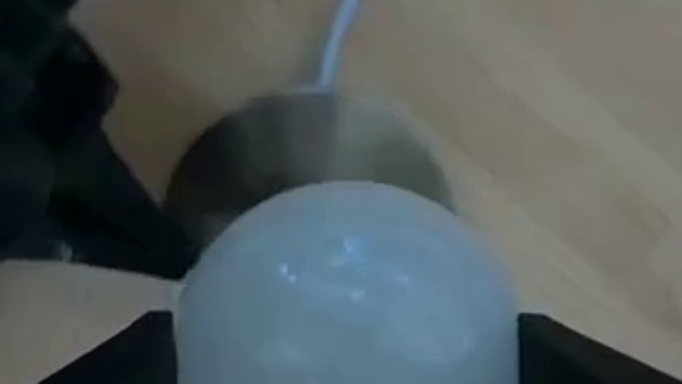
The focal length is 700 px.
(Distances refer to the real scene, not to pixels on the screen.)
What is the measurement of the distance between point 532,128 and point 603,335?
8.2 cm

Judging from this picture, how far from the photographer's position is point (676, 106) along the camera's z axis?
0.26 meters

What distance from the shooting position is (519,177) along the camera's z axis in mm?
257

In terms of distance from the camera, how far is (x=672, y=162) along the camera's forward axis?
0.26 meters

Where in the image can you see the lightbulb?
[346, 357]

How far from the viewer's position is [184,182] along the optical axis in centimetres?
24.7

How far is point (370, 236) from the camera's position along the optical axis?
0.11 meters

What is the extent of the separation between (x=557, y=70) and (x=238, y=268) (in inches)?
7.06

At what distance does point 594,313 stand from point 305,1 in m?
0.15

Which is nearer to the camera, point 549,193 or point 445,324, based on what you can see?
point 445,324

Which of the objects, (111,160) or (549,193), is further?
(549,193)

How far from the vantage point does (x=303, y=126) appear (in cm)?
24.7

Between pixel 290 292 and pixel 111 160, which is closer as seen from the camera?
pixel 290 292

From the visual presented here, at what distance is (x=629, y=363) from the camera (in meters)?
0.09

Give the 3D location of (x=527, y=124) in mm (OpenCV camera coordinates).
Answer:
(65, -24, 254)

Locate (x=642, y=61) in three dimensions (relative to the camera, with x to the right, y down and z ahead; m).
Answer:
(0.104, -0.045, 0.254)

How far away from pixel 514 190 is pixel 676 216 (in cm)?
5.9

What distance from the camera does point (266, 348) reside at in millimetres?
105
